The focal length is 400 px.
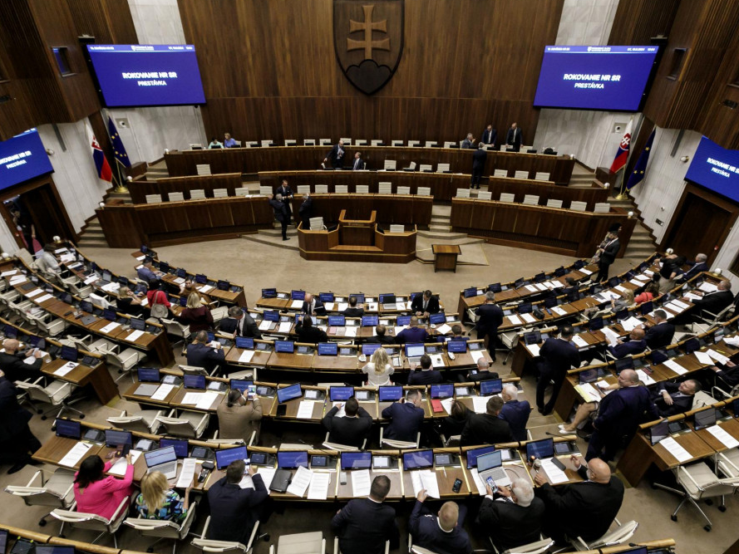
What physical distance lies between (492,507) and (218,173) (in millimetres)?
15121

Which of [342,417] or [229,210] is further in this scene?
[229,210]

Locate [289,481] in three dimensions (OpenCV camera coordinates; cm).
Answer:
(-94, 242, 470)

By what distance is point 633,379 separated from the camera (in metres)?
5.04

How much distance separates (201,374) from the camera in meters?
6.31

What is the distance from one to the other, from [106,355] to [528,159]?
13896 mm

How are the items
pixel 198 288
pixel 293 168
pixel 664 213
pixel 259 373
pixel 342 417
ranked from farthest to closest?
pixel 293 168, pixel 664 213, pixel 198 288, pixel 259 373, pixel 342 417

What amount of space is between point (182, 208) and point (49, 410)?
7733mm

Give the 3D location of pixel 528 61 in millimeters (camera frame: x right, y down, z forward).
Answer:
(6048, -8193, 15037)

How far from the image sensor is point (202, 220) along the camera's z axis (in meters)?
13.7

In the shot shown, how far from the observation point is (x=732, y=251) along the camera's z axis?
398 inches

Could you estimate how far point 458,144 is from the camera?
16.9m

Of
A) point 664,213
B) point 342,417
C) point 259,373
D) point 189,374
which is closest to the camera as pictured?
point 342,417

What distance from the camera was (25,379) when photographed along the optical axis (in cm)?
660

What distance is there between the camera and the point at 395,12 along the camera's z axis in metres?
15.0

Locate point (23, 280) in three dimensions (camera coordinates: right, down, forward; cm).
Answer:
(-823, 8, 952)

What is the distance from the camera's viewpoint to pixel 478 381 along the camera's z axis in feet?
20.2

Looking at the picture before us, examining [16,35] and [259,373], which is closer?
[259,373]

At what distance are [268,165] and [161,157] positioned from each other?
16.7 ft

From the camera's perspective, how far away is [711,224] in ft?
35.4

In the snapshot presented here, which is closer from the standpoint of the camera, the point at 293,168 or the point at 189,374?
the point at 189,374

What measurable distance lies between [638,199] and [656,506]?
11941 mm

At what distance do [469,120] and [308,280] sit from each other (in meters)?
10.2
